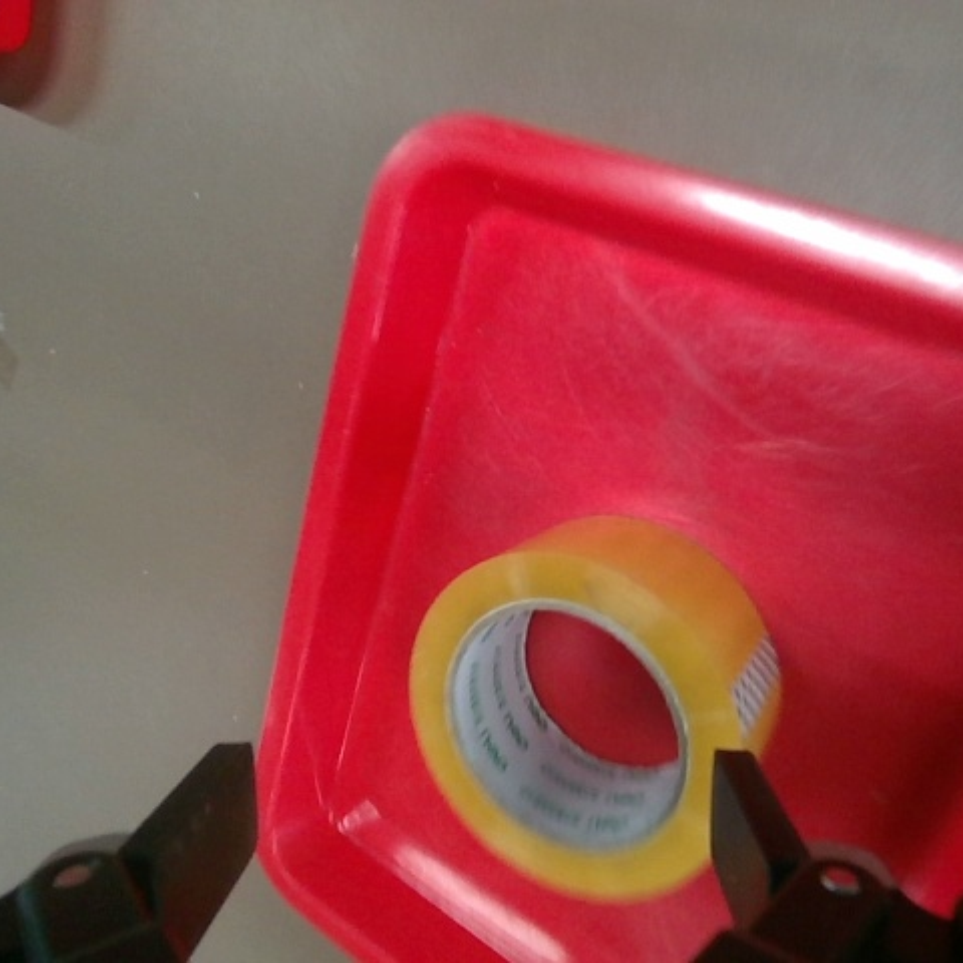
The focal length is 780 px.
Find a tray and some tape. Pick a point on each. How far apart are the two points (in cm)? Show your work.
Tray: pixel (799, 402), depth ≈ 23.1 cm
Tape: pixel (588, 703), depth ≈ 28.7 cm
Offset in the image plane ≈ 12.1 cm
Depth offset = 28.7 − 23.1 = 5.6 cm
Total distance = √(offset in the image plane² + depth offset²) = √(12.1² + 5.6²) = 13.3 cm
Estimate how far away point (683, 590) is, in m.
0.226
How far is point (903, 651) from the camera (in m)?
0.230
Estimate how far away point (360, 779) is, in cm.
35.0
